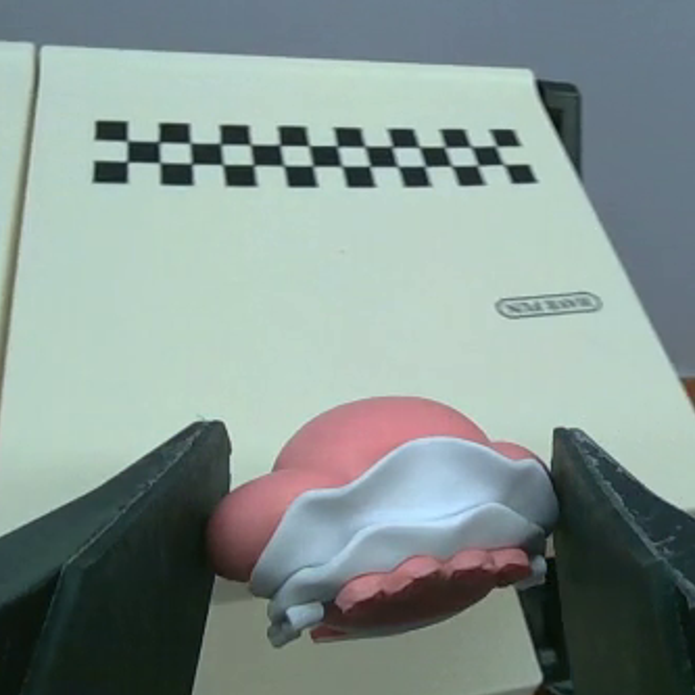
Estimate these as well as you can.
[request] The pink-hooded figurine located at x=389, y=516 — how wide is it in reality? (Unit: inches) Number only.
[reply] 2
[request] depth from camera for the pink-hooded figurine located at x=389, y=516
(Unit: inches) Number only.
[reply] 5
